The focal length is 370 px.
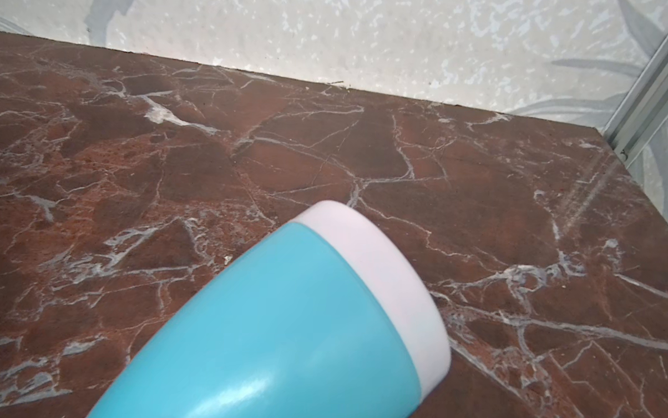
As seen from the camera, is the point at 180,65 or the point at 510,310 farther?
the point at 180,65

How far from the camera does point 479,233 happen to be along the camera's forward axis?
0.900 ft

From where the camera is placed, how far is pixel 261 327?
0.358 feet

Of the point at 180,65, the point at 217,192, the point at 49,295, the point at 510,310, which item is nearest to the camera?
the point at 49,295

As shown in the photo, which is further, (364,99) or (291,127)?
(364,99)

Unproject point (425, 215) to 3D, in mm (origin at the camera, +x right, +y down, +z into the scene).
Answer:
(68, 6, 282)

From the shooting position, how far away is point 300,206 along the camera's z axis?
27.1cm

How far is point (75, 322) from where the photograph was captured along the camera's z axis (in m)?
0.184

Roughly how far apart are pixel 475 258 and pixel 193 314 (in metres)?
0.199

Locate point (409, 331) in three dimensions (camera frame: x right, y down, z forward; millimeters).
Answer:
(24, 37, 117)

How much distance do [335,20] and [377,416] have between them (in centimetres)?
38.4

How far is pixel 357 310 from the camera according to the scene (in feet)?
0.374

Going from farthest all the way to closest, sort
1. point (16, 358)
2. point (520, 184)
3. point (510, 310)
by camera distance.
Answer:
point (520, 184) → point (510, 310) → point (16, 358)

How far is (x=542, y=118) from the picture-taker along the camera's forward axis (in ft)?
1.505

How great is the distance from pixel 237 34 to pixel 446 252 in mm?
318

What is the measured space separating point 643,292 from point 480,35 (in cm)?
28.0

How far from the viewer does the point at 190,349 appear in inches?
4.24

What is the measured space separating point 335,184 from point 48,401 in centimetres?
20.8

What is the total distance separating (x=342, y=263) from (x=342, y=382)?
34 millimetres

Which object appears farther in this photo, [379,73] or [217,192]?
[379,73]

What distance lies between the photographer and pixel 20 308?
0.185m

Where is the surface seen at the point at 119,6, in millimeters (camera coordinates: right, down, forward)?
(-225, -196, 413)

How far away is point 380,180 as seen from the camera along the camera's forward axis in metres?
0.305
